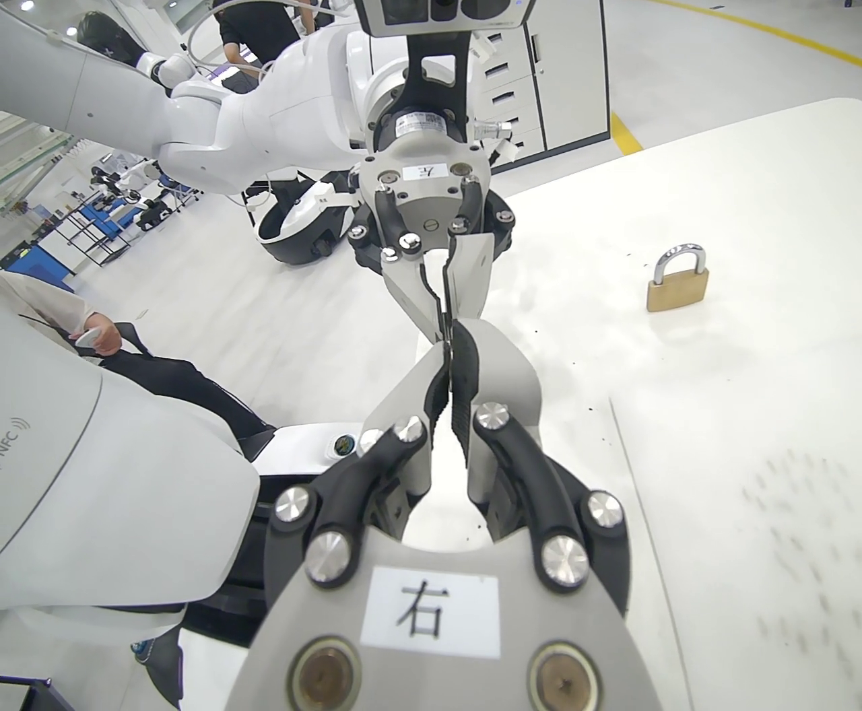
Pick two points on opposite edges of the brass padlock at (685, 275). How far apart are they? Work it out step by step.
True size ≈ 4.5 cm
Endpoints: (648, 282), (708, 271)
Apparent size = √((708 - 648)² + (282 - 271)²) = 61 px
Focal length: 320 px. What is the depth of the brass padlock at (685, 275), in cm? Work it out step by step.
Depth = focal length × true size / apparent size = 320 × 4.5 / 61 = 23.6 cm
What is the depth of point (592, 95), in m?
1.772
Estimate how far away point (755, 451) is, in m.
0.189
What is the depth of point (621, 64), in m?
2.688
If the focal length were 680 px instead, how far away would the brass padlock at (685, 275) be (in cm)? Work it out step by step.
Depth = focal length × true size / apparent size = 680 × 4.5 / 61 = 50.2 cm
